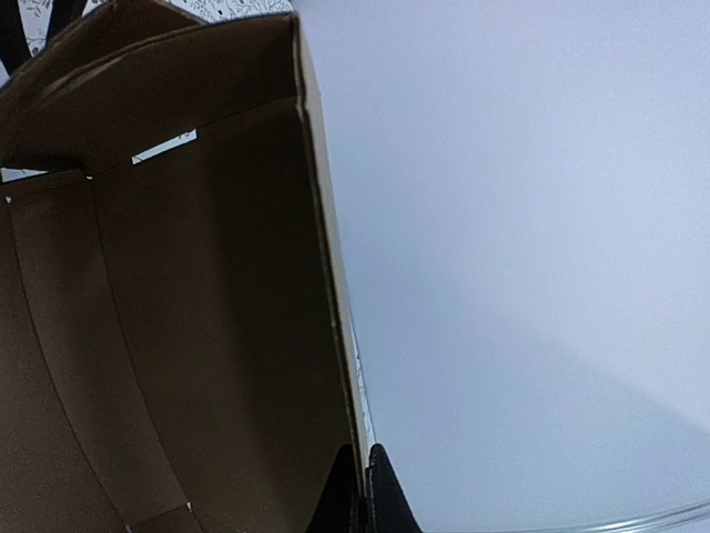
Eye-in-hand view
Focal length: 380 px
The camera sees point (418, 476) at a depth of 665 millimeters.
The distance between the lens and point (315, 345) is 166 millimeters.
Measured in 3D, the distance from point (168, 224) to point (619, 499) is 845 millimeters.
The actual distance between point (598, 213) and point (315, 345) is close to 544 millimeters.
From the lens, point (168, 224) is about 177 millimeters away.
